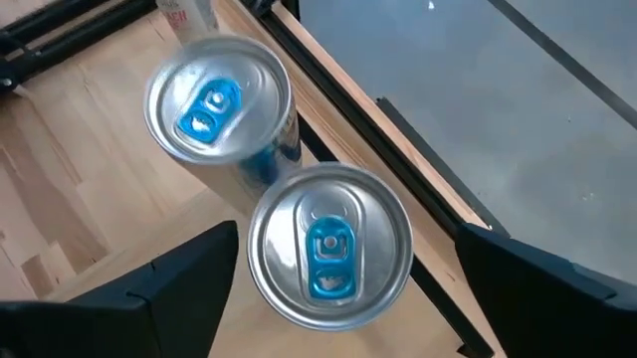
* **distance camera to the can near x=330, y=250 (cm):** 10.0
* **breadth of the can near x=330, y=250 (cm):** 5.2
